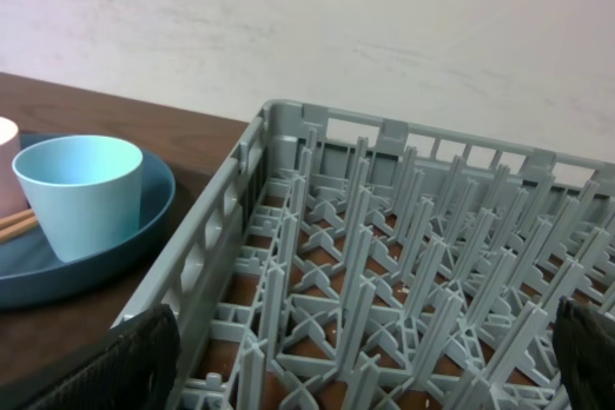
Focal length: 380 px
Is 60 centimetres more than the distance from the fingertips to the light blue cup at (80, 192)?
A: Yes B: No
A
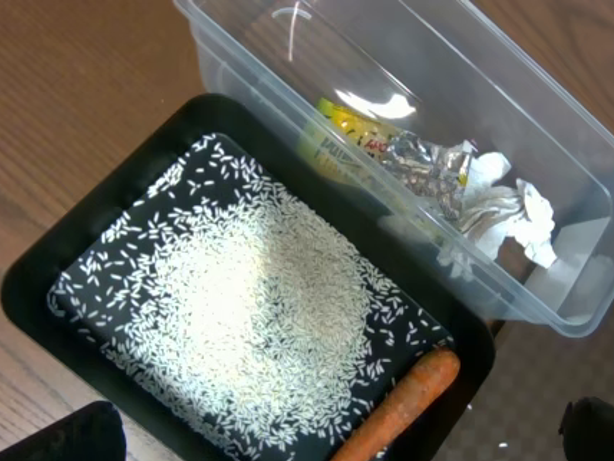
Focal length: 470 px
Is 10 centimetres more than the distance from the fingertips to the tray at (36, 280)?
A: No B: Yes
A
